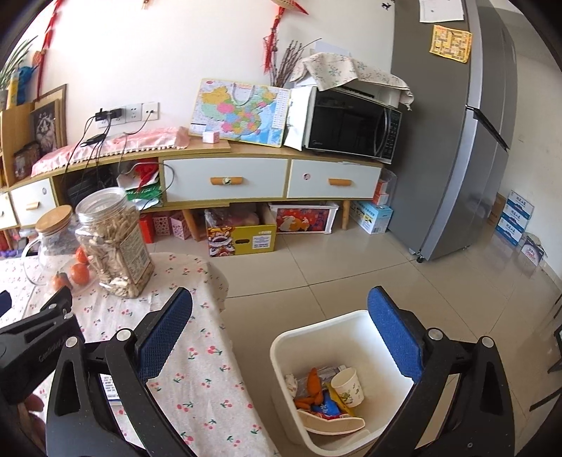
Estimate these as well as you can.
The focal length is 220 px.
estimated 3D distance, point [282, 219] to point [307, 110]:
504 millimetres
viewer distance to point [307, 110]:
696 millimetres
point [282, 219] camera depth:
1011 millimetres
point [292, 199] farther than point [276, 158] by:
129 millimetres
lens-to-point [375, 158] distance:
897 millimetres
depth to point [112, 283]:
252 millimetres
point [365, 250] range from camera:
1017 millimetres
